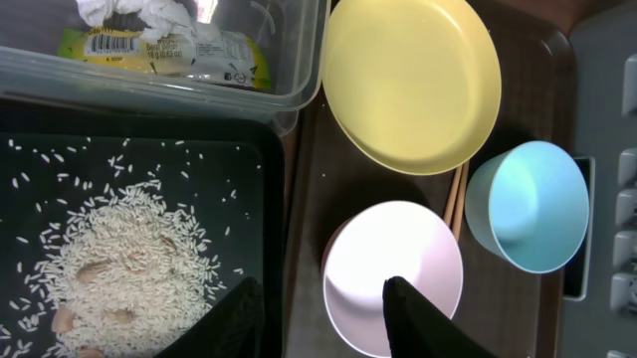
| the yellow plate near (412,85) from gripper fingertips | 26.2 centimeters |
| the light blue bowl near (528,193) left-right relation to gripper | Right |
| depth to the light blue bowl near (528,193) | 33.4 centimeters |
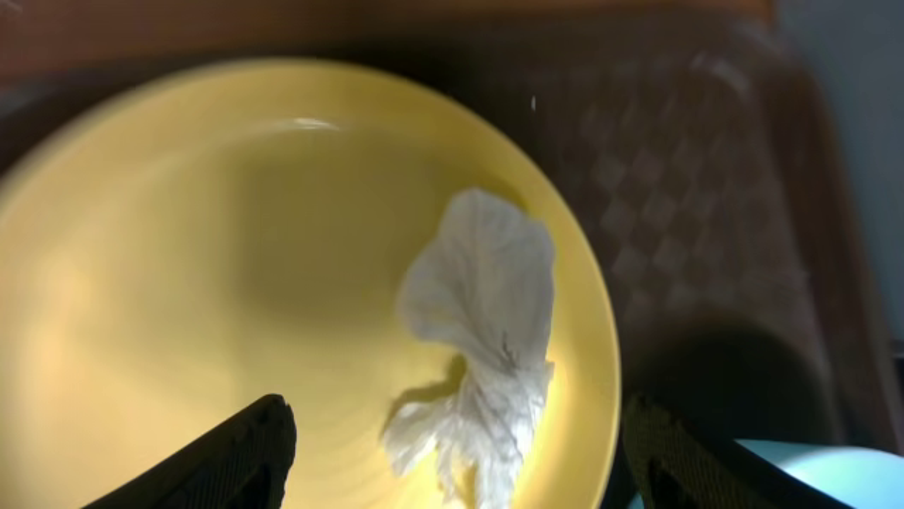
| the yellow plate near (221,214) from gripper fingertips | 9.8 centimeters |
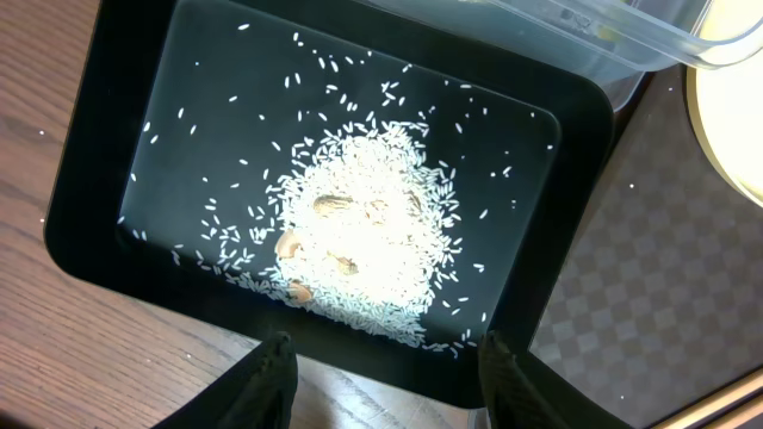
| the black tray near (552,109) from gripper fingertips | 19.0 centimeters |
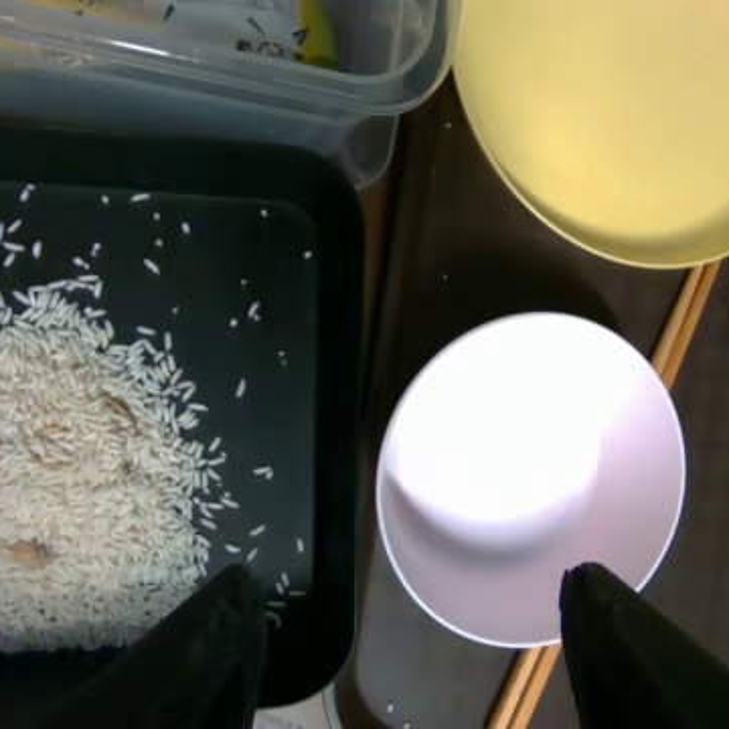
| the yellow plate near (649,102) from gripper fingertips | 26.7 centimeters |
